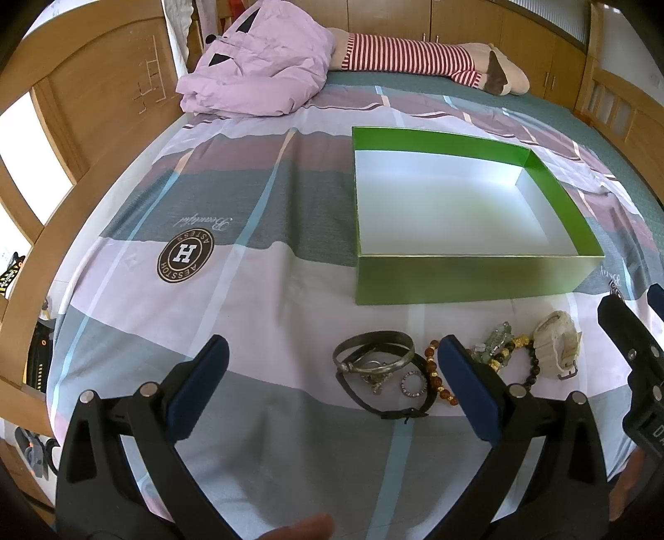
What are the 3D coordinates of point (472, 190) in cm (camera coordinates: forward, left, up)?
(30.5, -19.4, 10.1)

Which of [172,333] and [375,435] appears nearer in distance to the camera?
[375,435]

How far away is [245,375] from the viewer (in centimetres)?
18.6

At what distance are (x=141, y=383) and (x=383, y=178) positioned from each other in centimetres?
37.1

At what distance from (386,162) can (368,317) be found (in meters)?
0.209

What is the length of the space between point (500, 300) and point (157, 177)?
0.538 m

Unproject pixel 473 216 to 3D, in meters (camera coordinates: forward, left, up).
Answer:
(0.277, -0.174, 0.059)

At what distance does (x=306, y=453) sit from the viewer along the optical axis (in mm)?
149

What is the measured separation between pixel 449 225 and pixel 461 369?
22.1 centimetres

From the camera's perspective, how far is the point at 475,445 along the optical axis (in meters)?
0.139

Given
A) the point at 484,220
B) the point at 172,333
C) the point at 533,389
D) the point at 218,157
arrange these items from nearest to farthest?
the point at 533,389
the point at 172,333
the point at 484,220
the point at 218,157

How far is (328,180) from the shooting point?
1.070 feet

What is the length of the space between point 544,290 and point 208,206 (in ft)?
1.380

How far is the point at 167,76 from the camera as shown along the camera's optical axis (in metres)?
0.423

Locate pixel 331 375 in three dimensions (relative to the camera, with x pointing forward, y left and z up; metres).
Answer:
(0.185, 0.001, -0.086)

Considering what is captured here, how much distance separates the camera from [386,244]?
0.258 m

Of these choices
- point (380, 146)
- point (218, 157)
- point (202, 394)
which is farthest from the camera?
point (218, 157)

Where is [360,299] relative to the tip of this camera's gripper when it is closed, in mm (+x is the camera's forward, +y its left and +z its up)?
(81, -24, 5)

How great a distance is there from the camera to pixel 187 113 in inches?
21.41

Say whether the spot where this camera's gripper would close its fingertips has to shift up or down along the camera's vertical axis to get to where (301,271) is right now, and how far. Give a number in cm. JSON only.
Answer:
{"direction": "up", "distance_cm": 2.8}

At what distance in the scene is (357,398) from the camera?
6.83 inches

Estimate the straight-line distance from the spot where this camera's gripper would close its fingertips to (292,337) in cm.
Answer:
8.0

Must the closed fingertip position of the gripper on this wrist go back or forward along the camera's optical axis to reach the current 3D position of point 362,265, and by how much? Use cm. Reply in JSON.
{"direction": "forward", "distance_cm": 4.1}

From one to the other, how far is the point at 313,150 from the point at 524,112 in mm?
805

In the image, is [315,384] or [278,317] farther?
[278,317]

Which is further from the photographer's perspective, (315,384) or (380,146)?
(380,146)

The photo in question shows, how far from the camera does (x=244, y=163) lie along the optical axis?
0.370 metres
